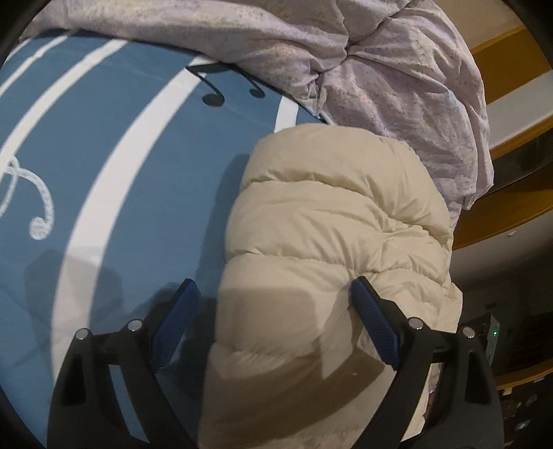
In this picture, how far from the camera is the folded cream puffer jacket @ (331,241)?
The camera is 0.11 m from the folded cream puffer jacket @ (331,241).

Let me check the distance from the folded cream puffer jacket @ (331,241) to the blue bed sheet @ (114,193).
Close to 0.14 m.

Please verify whether the lens is less than 0.5 m from the crumpled lilac duvet @ (345,62).
Yes

Pick the nearer of the spot at (109,242) and the spot at (317,97).
The spot at (109,242) is the nearer one.

Which of the blue bed sheet @ (114,193) or the spot at (446,221) is the shorter distance from the camera?
That's the blue bed sheet @ (114,193).

